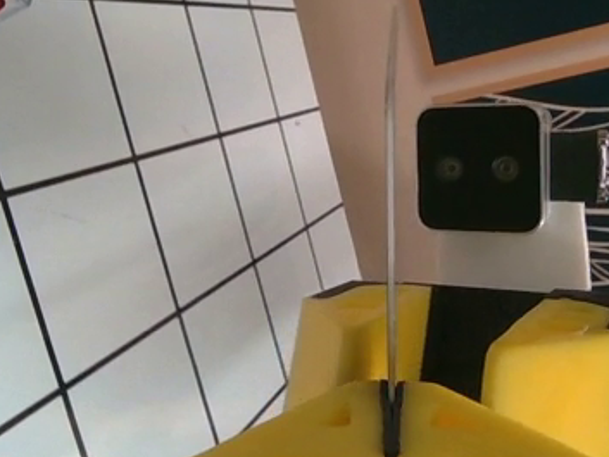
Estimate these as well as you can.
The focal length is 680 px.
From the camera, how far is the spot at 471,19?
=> The spot at 471,19 sits about 26.1 in away.
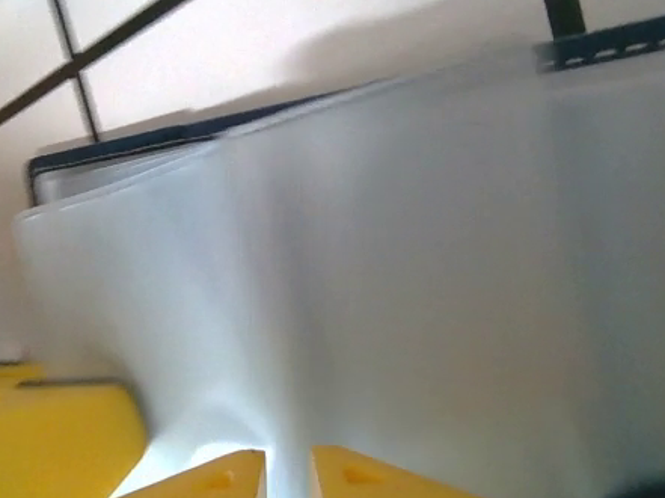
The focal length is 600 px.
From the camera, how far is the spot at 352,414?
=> The spot at 352,414 sits about 3.9 in away.
